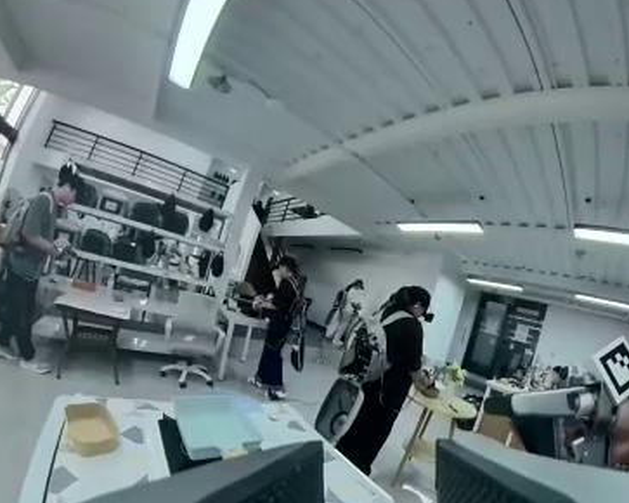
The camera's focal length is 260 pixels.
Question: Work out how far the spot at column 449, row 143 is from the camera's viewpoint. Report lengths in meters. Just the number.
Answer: 2.174

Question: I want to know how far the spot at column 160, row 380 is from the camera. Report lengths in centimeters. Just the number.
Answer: 224.5

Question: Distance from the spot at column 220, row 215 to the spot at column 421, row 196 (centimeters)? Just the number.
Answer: 255.9

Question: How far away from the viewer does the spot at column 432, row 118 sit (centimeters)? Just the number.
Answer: 189.9

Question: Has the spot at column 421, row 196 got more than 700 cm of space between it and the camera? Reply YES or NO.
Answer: NO

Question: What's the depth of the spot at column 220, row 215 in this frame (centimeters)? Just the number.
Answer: 332.6

